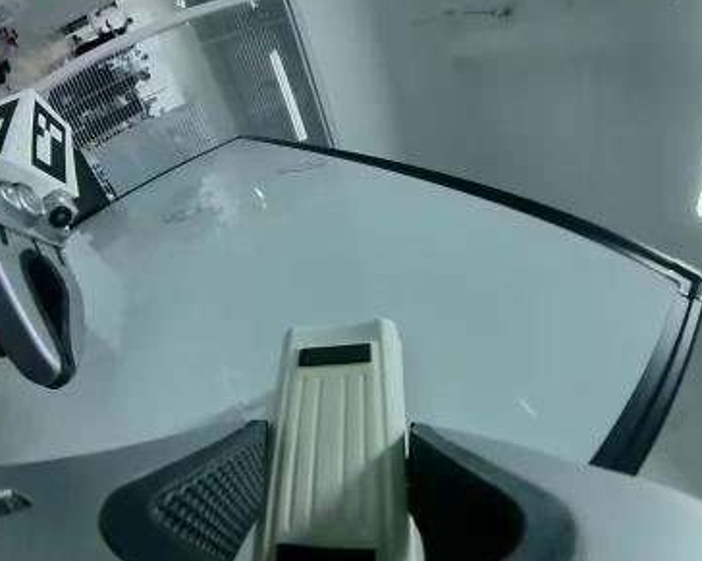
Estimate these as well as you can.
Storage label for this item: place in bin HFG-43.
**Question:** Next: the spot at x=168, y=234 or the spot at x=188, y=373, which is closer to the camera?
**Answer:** the spot at x=188, y=373

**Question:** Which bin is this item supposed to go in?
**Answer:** HFG-43

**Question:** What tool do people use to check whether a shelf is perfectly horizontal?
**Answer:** A spirit level

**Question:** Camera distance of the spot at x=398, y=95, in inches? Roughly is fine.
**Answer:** 75 inches

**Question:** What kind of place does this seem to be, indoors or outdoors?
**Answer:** Indoors

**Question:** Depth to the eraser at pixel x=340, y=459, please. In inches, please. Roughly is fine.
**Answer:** 4 inches

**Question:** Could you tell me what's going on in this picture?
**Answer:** A gripper is holding a pale, ridged block-like object with dark patches in front of a large, smooth dark-edged panel, while another robotic gripper is visible at the left.

